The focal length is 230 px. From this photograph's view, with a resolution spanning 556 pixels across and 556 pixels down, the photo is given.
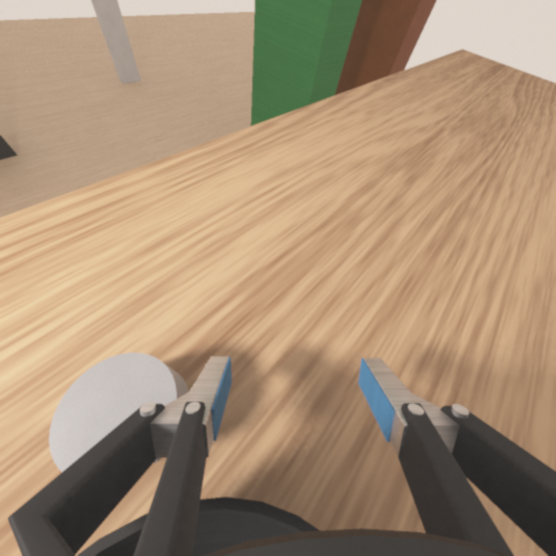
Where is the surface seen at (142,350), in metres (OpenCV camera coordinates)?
(-0.083, 0.045, 0.137)

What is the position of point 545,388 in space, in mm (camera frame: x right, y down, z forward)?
(190, 79, 160)

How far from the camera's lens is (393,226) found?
0.231 metres

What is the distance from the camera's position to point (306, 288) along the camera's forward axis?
0.177 meters

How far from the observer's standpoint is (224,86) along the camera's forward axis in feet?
7.377

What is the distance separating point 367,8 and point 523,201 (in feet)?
5.721

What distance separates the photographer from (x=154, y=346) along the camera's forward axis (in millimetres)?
140

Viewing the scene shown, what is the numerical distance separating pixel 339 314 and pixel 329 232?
0.271ft

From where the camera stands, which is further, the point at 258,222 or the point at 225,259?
the point at 258,222

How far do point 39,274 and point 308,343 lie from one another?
0.189 metres

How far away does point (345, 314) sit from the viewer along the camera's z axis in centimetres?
17.0

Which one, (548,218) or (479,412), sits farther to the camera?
(548,218)

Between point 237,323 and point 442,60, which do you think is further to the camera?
point 442,60

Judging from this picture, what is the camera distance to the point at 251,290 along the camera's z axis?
0.557 feet

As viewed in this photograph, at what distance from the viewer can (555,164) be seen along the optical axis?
369mm

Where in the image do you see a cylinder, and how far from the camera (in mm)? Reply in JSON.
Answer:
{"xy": [108, 401], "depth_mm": 97}

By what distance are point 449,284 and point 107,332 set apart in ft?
0.873

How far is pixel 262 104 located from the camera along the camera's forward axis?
4.399ft
